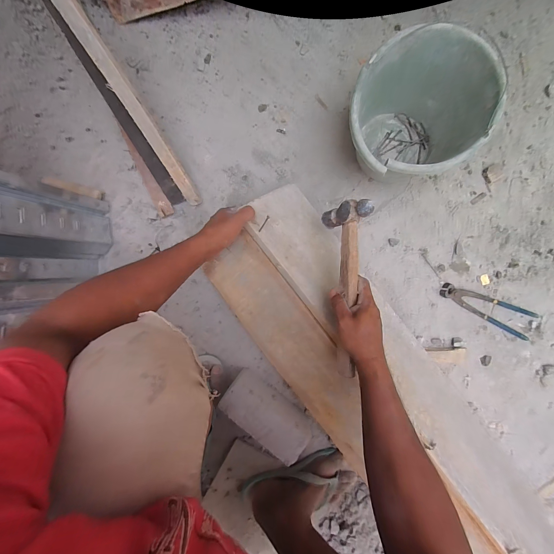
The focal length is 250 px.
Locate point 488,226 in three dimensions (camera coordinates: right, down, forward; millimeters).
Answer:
(487, -118, 588)

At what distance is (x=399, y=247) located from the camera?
59.8 cm

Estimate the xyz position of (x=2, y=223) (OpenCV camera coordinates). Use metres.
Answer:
(-0.451, -0.087, 0.419)

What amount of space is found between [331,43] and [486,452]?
969mm

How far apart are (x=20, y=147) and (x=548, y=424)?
1.432 metres

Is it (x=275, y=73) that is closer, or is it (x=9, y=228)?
(x=9, y=228)

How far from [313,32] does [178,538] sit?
888mm

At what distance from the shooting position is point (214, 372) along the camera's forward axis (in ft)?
1.977

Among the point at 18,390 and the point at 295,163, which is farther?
the point at 295,163

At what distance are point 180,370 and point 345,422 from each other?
1.418ft

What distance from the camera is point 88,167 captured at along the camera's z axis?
0.631m

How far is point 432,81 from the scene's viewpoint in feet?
1.626

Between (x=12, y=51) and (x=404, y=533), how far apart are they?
118.5cm

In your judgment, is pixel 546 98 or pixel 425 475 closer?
pixel 425 475

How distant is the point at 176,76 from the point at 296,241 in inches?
19.99

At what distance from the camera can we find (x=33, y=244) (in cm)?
49.3

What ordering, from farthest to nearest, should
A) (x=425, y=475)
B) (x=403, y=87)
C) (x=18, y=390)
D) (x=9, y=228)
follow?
(x=403, y=87)
(x=9, y=228)
(x=425, y=475)
(x=18, y=390)

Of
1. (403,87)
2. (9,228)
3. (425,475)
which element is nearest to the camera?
(425,475)

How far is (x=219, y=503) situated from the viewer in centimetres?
61.8

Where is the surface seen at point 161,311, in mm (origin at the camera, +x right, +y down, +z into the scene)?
(-284, 85, 625)

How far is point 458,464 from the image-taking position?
0.491 m

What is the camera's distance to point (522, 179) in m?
0.579

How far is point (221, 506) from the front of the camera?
0.616 m
